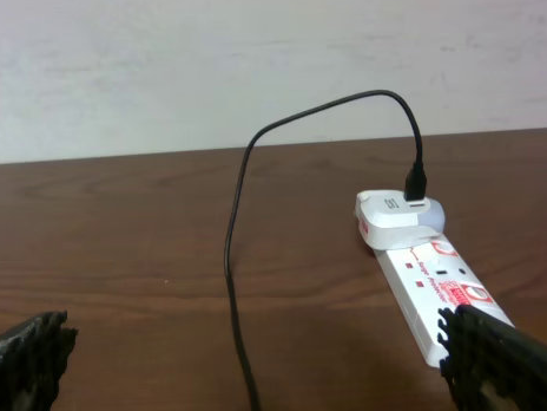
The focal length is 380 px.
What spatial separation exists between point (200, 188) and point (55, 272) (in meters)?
0.20

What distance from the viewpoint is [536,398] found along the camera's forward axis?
0.221 ft

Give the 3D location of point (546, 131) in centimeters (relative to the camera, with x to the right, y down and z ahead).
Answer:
(41.9, -11.3, 61.4)

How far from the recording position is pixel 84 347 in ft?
0.96

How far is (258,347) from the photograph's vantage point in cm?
29.0

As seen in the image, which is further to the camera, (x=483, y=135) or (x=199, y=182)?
(x=483, y=135)

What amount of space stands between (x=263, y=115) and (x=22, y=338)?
0.55 metres

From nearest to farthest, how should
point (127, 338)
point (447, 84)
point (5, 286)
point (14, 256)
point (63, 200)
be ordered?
point (127, 338) < point (5, 286) < point (14, 256) < point (63, 200) < point (447, 84)

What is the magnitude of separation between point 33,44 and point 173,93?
206mm

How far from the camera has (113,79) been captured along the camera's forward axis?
553mm

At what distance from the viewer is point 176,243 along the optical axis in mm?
405

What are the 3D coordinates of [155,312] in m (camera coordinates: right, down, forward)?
(-0.103, 0.092, 0.324)

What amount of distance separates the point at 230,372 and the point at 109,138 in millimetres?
459

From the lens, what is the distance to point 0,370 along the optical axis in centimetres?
6.5

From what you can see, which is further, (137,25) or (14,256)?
(137,25)

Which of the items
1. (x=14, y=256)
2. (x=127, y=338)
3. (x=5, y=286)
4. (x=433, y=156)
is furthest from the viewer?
(x=433, y=156)

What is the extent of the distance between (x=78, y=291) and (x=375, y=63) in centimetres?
49.4

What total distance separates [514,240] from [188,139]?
455 millimetres

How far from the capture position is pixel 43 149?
597 millimetres

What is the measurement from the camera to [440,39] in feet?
1.84

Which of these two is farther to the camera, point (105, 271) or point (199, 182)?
point (199, 182)

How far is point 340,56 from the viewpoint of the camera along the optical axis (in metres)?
0.56

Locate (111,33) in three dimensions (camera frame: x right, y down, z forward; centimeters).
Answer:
(-22.8, -24.2, 52.2)
